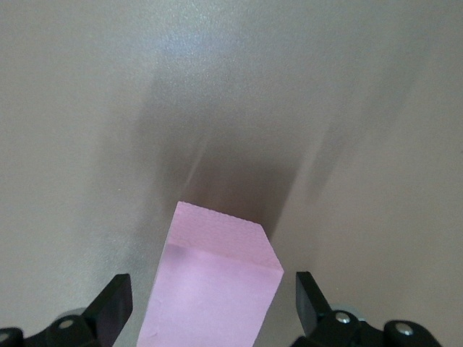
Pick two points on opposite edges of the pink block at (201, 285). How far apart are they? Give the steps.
True size: about 5.5 cm
Edges: (157, 273), (268, 305)
Apparent size = sqrt((268 - 157)^2 + (305 - 273)^2) = 116 px
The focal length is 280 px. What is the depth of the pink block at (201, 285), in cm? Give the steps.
Distance = focal length * true size / apparent size = 280 * 5.5 / 116 = 13.3 cm
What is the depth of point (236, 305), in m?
0.13
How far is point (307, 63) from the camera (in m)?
0.17
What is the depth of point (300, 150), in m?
0.18
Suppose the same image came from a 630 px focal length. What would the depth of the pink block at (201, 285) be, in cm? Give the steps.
Distance = focal length * true size / apparent size = 630 * 5.5 / 116 = 29.9 cm
